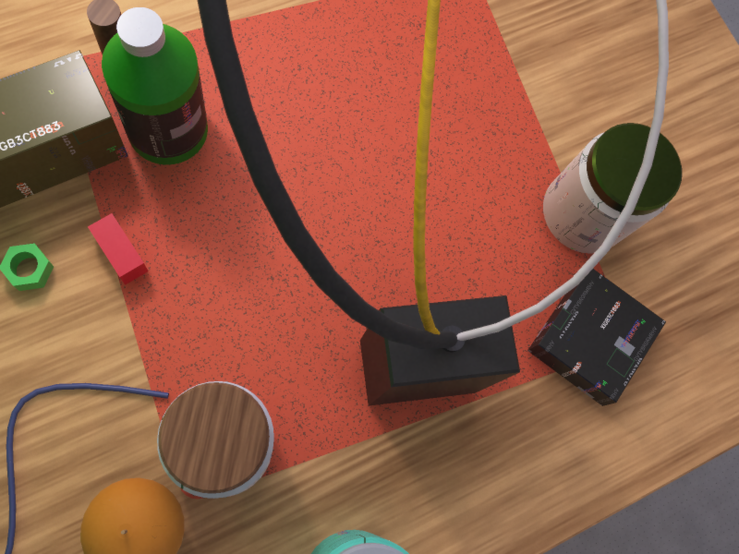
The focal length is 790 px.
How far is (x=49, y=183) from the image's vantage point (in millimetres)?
642

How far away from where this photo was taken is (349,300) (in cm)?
39.1

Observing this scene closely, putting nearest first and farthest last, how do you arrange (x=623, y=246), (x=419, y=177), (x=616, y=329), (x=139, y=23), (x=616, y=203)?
(x=419, y=177) < (x=139, y=23) < (x=616, y=203) < (x=616, y=329) < (x=623, y=246)

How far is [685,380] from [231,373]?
38.5cm

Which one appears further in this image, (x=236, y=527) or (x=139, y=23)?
(x=236, y=527)

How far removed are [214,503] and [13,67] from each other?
404 millimetres

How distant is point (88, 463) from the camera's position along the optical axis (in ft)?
1.97

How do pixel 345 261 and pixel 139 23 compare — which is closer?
pixel 139 23

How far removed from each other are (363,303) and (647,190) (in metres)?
0.30

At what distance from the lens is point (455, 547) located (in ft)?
2.03

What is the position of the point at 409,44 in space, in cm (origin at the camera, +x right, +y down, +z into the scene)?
(3.7, -21.4, 72.8)

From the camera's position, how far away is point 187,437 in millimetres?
507

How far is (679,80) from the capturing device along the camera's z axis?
2.478 feet

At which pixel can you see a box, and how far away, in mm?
[597,338], 645 mm

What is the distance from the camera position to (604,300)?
2.148 ft

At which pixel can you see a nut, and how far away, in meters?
[17,258], 0.623 meters

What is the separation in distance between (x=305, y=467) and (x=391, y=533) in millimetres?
84

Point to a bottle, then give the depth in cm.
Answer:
(155, 88), 55.8 cm

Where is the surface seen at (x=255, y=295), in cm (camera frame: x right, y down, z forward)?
(-9.4, 1.5, 64.9)

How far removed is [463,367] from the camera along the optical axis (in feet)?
1.73

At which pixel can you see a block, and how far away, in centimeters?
(118,248), 61.9 centimeters
